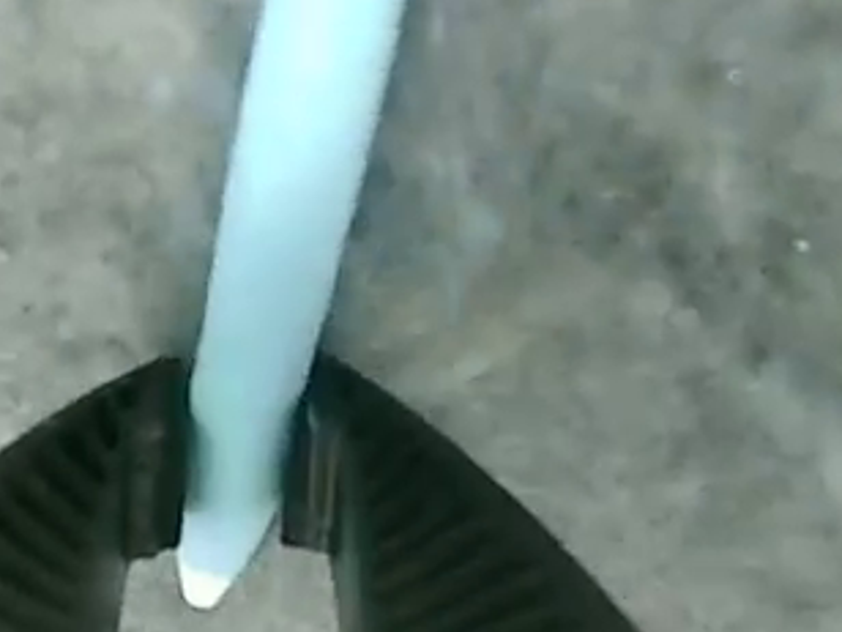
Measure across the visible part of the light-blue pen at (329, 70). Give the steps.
Physical size ≈ 1.1 cm
Opposite edges: (252, 51), (387, 85)
Size in the image = √((387 - 252)² + (85 - 51)²) = 139 px
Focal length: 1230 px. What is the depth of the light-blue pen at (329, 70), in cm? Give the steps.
Distance from the camera = focal length · physical size / size in the image = 1230 · 1.1 / 139 = 9.7 cm
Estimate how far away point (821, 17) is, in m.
0.103
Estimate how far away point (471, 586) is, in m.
0.097
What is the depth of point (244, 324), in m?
0.108
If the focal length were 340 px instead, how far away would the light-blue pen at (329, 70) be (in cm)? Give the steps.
Distance from the camera = focal length · physical size / size in the image = 340 · 1.1 / 139 = 2.7 cm
